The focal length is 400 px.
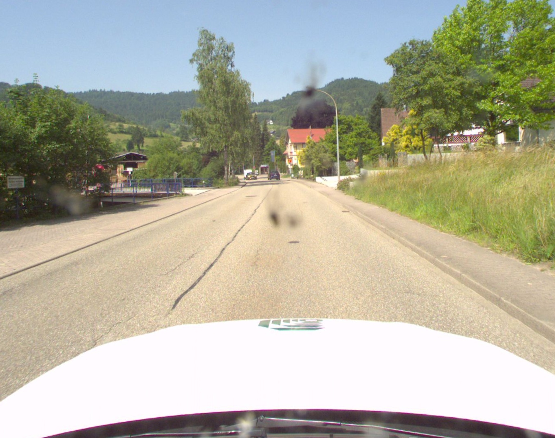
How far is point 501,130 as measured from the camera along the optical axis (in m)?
26.4

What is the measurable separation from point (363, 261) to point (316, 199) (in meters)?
14.7

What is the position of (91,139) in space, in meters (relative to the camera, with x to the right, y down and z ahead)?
(-8.94, -3.81, 18.92)

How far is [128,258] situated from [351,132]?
166 ft

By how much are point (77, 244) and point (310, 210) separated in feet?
27.4

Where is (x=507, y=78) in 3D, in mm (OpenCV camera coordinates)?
(12622, -7599, 20629)

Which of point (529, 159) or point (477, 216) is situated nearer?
point (477, 216)

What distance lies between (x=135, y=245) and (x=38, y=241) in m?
3.62

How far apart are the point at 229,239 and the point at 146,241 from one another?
2.04 m

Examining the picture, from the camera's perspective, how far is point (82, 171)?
21198 mm

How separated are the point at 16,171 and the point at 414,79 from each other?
20.9 metres

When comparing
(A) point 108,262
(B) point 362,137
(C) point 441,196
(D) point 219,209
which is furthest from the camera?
(B) point 362,137

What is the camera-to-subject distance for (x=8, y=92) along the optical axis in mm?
16873

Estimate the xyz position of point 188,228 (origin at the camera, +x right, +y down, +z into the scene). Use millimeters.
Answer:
(-2558, 237, 11634)

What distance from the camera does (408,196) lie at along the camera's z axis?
479 inches

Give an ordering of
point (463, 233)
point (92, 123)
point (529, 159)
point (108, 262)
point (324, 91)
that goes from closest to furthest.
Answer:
point (108, 262), point (463, 233), point (529, 159), point (92, 123), point (324, 91)

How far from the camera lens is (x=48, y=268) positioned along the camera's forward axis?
7.26 m

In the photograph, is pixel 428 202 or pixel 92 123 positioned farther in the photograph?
pixel 92 123

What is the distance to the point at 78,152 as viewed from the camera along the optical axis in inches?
707

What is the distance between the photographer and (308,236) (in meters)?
9.36

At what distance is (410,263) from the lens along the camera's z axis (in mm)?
6490

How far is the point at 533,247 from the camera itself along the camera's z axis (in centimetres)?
598

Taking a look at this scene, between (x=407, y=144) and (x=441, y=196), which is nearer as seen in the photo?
(x=441, y=196)
